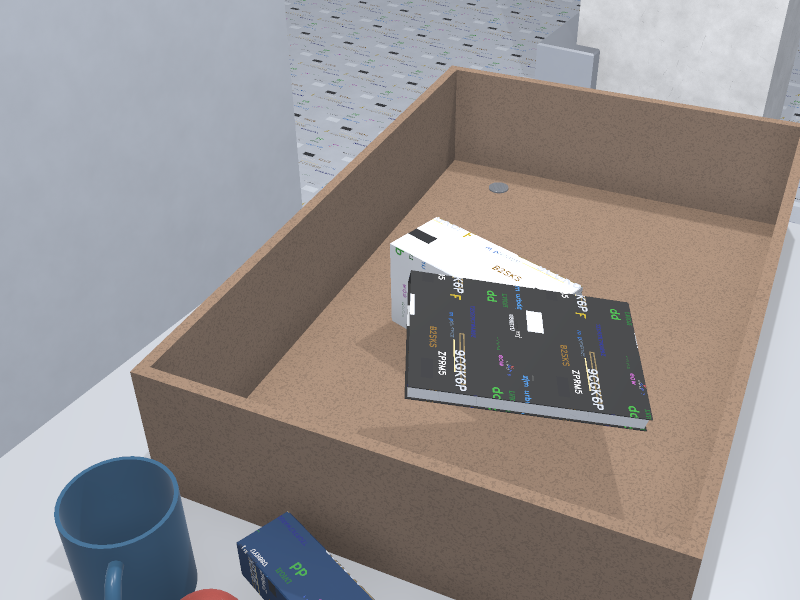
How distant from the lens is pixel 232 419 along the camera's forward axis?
0.654 m

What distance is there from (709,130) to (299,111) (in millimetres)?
1989

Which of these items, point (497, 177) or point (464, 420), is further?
point (497, 177)

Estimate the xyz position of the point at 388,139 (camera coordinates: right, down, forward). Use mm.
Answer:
(-12, -164, 970)

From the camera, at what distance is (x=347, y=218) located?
0.925 meters

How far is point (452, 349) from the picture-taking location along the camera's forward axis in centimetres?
70.3

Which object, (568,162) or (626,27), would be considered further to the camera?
(626,27)

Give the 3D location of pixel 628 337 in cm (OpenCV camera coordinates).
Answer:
(18.0, 2.9, 74.6)

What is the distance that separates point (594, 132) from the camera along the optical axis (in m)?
1.070

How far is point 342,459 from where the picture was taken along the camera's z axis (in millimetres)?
627

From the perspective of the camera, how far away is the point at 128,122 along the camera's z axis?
1.104 m

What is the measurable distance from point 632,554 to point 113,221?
78.5cm

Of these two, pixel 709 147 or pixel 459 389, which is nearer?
pixel 459 389

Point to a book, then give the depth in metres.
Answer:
[523, 352], 0.714 metres

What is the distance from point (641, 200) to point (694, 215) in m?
0.062

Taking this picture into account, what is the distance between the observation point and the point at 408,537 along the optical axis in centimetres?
64.3

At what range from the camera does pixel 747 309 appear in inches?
36.09

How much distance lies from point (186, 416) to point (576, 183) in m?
0.609
